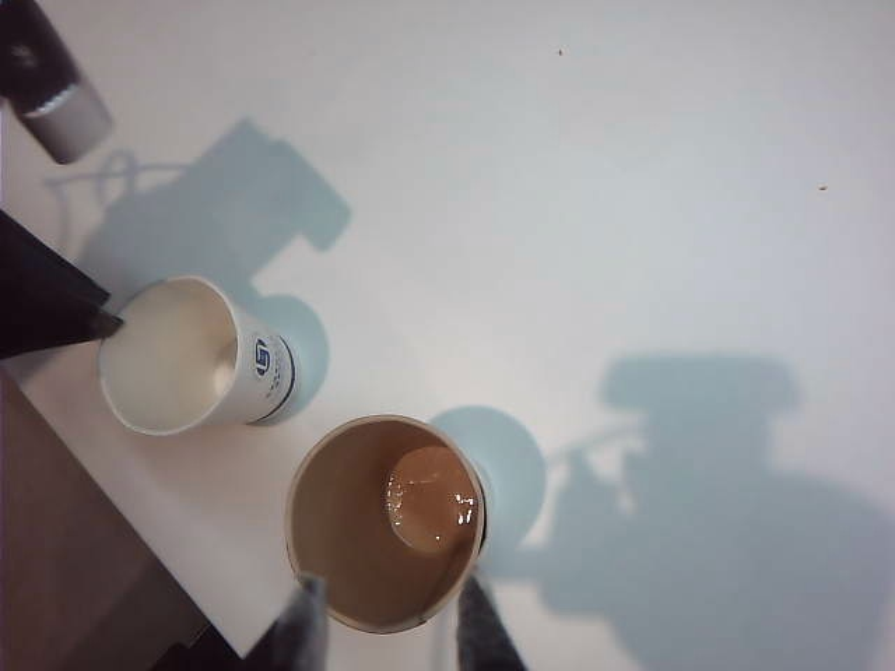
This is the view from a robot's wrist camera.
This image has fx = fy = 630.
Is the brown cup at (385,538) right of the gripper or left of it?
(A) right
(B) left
(B) left
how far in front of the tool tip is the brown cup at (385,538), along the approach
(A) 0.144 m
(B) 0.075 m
(A) 0.144 m
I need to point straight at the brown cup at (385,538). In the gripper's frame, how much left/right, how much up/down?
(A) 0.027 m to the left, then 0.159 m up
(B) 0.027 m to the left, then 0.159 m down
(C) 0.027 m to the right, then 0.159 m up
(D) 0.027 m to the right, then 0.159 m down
(B) 0.027 m to the left, then 0.159 m down
